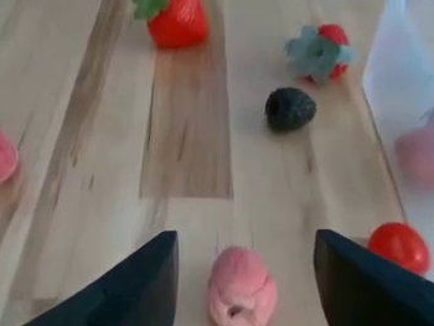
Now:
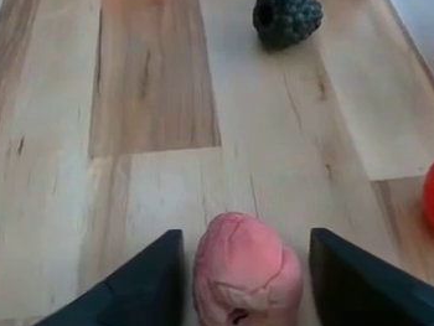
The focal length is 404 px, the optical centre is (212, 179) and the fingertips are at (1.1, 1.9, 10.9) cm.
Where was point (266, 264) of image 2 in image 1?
[255, 281]
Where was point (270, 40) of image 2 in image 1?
[276, 125]
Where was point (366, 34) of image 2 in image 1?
[347, 128]
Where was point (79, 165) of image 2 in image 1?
[132, 202]
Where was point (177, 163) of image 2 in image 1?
[201, 207]
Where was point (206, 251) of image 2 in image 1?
[219, 269]
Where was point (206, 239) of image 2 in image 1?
[219, 262]
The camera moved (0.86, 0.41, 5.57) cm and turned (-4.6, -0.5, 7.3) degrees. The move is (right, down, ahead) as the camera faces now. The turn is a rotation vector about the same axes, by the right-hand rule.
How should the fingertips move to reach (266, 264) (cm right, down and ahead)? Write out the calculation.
In image 1: (255, 281)
Lens distortion: small
With the camera's turn undone = (255, 281) rotated by (4.6, 0.5, -7.3) degrees = (268, 241)
Parallax in y = 241 − 264 = -23 px
Pixels from centre = 241 − 179 = 62 px
Depth = (focal length × move down − pixels from centre × move ahead) ÷ parallax = (404 × 0.41 − 62 × 5.57) ÷ (-23) = (165.64 − 345.34) ÷ (-23) = -179.7 ÷ (-23) = 7.8 cm
Right of the camera = (x − centre x) × depth ÷ focal length = (266 − 212) × 7.8 ÷ 404 = 1.0 cm
Down from the camera = (y − centre y) × depth ÷ focal length = (264 − 179) × 7.8 ÷ 404 = 1.6 cm
From the fingertips = (right, down, depth) − fingertips = (1.0, 1.6, 7.8) − (1.1, 1.9, 10.9) = (-0.1, -0.3, -3.1) cm
Between the fingers? maybe
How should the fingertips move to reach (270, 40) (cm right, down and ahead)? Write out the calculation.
In image 1: (276, 125)
Lens distortion: small
With the camera's turn undone = (276, 125) rotated by (4.6, 0.5, -7.3) degrees = (271, 83)
Parallax in y = 83 − 40 = 43 px
Pixels from centre = 83 − 179 = -96 px
Depth = (focal length × move down − pixels from centre × move ahead) ÷ parallax = (404 × 0.41 − (-96) × 5.57) ÷ 43 = (165.64 − (-534.72)) ÷ 43 = 700.36 ÷ 43 = 16.3 cm
Right of the camera = (x − centre x) × depth ÷ focal length = (270 − 212) × 16.3 ÷ 404 = 2.3 cm
Down from the camera = (y − centre y) × depth ÷ focal length = (40 − 179) × 16.3 ÷ 404 = -5.6 cm
From the fingertips = (right, down, depth) − fingertips = (2.3, -5.6, 16.3) − (1.1, 1.9, 10.9) = (1.2, -7.5, 5.4) cm
Between the fingers? no
